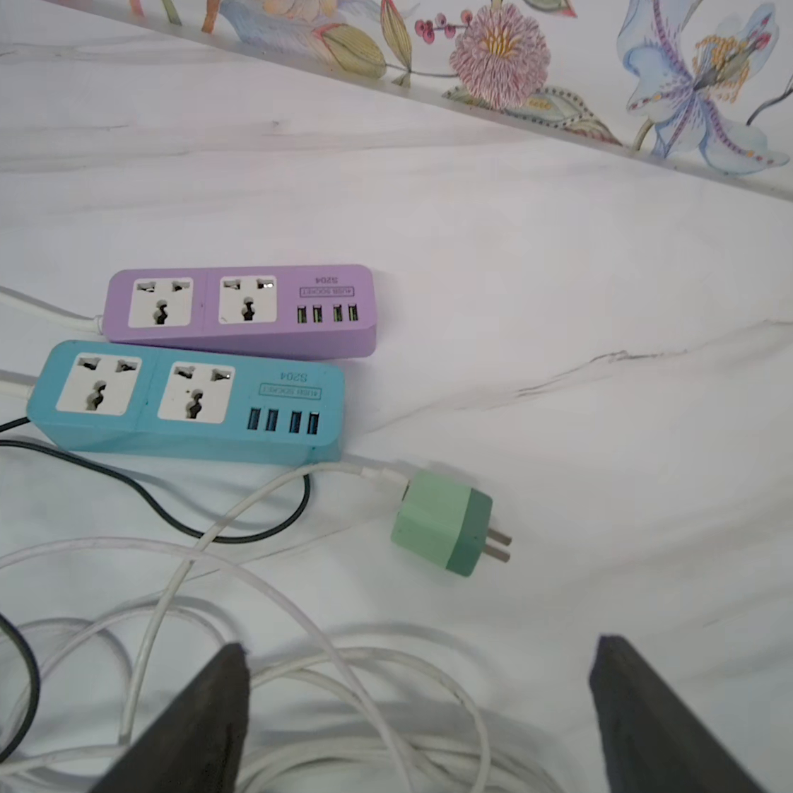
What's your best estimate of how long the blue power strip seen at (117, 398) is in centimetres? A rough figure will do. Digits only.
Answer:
16
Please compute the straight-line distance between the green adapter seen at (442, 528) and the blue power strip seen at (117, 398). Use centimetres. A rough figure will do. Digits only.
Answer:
18
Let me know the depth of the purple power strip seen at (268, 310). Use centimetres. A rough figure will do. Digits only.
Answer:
29
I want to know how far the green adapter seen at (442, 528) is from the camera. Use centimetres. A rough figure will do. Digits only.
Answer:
25
